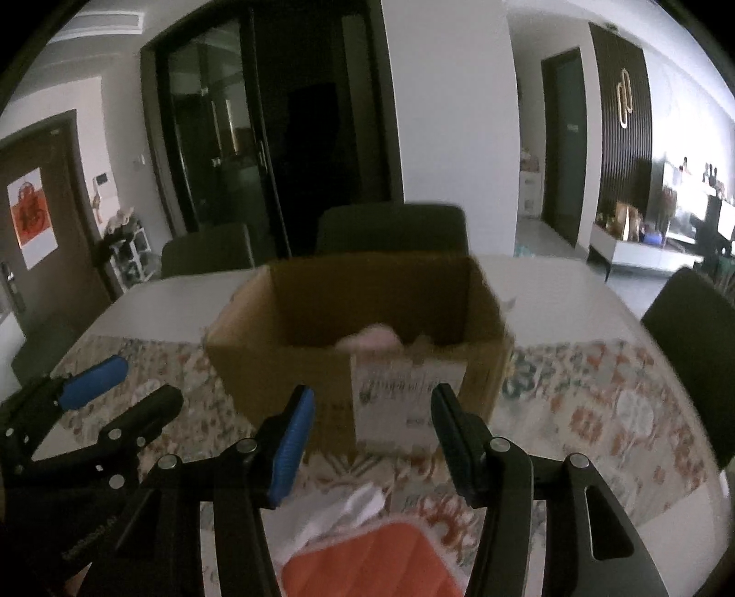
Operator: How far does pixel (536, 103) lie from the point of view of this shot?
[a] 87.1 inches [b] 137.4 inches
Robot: a
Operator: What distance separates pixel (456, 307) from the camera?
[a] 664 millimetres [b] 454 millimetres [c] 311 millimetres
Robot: c
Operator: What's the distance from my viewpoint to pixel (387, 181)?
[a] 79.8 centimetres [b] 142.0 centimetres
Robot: b
